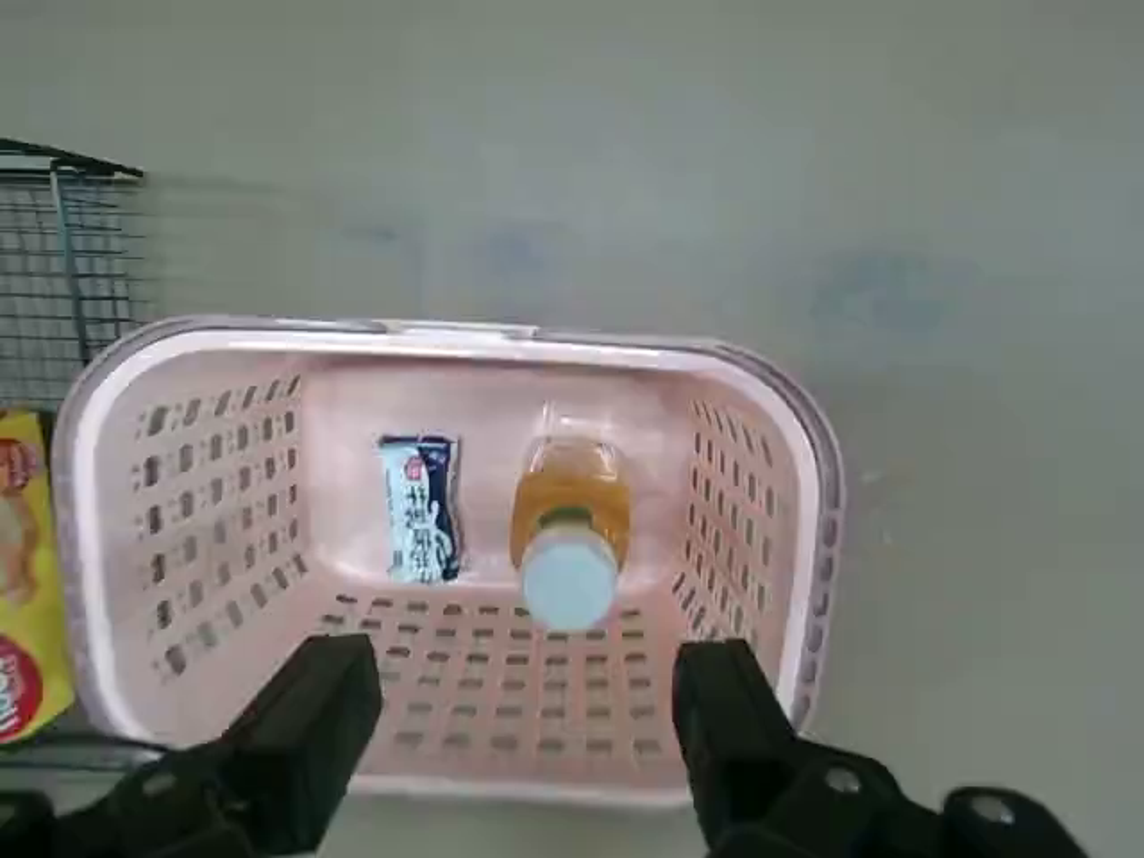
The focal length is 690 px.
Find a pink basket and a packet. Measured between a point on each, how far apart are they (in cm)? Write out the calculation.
Pink basket: pixel (108, 535), depth ≈ 26.8 cm
Packet: pixel (417, 508), depth ≈ 41.5 cm
Gap in the image plane ≈ 8.8 cm
Depth gap = 41.5 - 26.8 = 14.7 cm
Distance = sqrt(gap in the image plane^2 + depth gap^2) = sqrt(8.8^2 + 14.7^2) = 17.1 cm
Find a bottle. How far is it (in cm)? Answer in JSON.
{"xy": [569, 528], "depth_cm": 28.8}
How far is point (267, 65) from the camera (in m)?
0.389
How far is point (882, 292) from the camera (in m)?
0.414
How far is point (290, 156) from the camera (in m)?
0.399
